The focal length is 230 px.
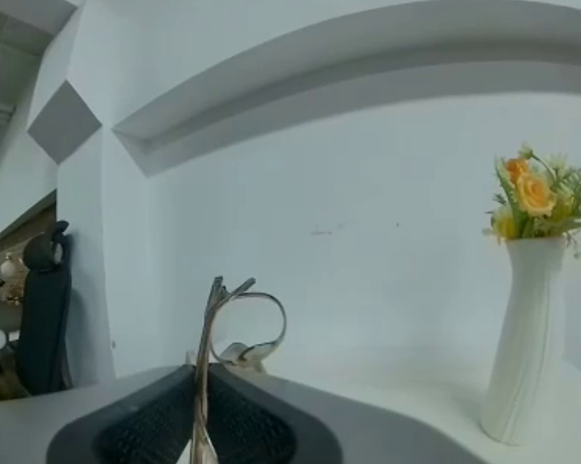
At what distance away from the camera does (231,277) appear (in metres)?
0.66

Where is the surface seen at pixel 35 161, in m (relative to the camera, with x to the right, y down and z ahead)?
(-1.614, -0.539, 0.923)

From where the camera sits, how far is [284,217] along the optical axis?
0.64 metres

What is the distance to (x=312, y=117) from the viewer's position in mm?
636

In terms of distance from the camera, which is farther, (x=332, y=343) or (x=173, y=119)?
(x=173, y=119)

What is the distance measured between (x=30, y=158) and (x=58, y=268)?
1.37 meters

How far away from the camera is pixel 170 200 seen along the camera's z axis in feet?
2.41

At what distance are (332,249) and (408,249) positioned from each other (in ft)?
0.58

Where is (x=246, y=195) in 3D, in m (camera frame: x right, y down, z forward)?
(-0.120, -0.106, 0.666)

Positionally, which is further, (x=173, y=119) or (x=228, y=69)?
(x=173, y=119)

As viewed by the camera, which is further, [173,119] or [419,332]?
[173,119]

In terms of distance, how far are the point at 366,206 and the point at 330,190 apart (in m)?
0.09

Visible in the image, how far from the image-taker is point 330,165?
0.62m

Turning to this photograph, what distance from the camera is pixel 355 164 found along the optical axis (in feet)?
1.98

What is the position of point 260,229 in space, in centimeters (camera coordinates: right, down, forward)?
(-7.9, -0.7, 64.9)

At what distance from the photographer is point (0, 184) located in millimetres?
1228

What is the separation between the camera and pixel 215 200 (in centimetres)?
69.0

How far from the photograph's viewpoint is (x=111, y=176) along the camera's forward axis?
2.032 ft

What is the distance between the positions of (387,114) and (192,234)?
2.121 ft

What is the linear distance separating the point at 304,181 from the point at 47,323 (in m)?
0.86

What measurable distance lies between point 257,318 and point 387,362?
339 millimetres
